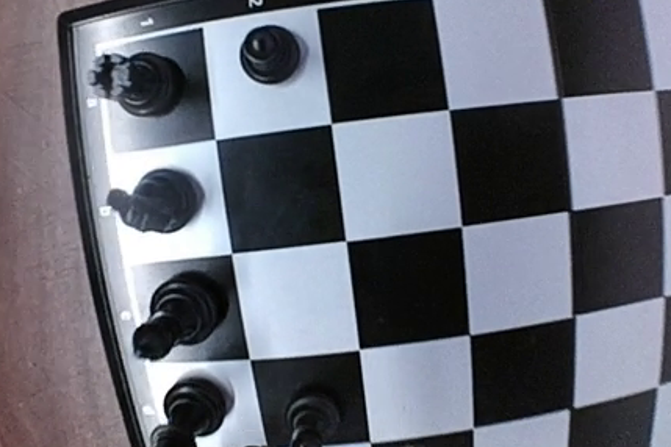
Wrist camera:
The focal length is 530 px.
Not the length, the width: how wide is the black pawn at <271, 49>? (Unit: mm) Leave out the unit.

16

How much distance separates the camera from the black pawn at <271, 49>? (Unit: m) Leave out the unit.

0.131

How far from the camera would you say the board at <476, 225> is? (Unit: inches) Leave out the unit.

5.5

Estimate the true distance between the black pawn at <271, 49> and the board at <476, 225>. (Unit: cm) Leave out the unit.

7.2

